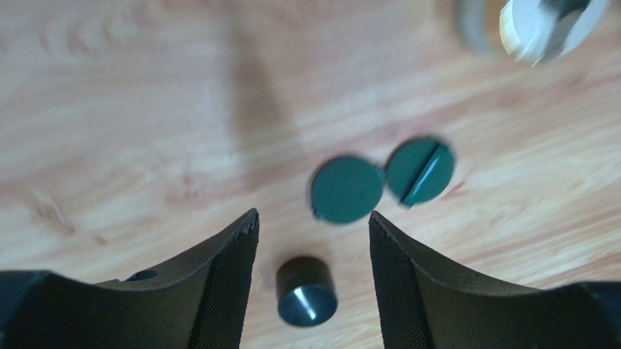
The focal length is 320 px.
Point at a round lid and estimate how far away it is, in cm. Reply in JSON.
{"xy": [346, 187], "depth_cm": 22.1}
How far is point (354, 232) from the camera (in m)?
0.247
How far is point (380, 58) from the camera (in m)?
0.192
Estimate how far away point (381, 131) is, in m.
0.212
